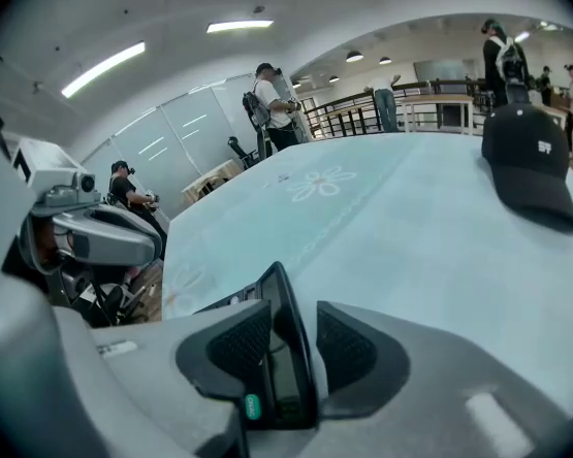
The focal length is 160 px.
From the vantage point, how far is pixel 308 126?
379.0cm

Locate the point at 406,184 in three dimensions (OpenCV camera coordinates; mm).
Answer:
(185, -69, 198)

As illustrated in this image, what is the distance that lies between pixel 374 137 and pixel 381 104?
2.842 m

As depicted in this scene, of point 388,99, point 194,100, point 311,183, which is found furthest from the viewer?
point 194,100

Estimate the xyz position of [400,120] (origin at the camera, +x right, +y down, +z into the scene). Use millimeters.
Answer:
(2363, -2270, 2371)

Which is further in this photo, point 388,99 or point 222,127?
point 222,127

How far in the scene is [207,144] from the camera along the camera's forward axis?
2.658 metres

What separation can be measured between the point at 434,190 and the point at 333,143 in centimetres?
47.0

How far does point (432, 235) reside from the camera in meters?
0.123

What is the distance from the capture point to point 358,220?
0.188 meters

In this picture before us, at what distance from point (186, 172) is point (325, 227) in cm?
327.5

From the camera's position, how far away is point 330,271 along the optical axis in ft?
0.494

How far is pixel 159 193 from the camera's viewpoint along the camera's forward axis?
2412mm

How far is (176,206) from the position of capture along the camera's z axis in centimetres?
265.9

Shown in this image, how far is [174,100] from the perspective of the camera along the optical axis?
2.017 metres

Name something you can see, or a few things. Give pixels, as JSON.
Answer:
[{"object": "calculator", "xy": [281, 371]}]

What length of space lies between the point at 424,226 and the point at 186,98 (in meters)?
3.770

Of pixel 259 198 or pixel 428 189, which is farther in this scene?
pixel 259 198
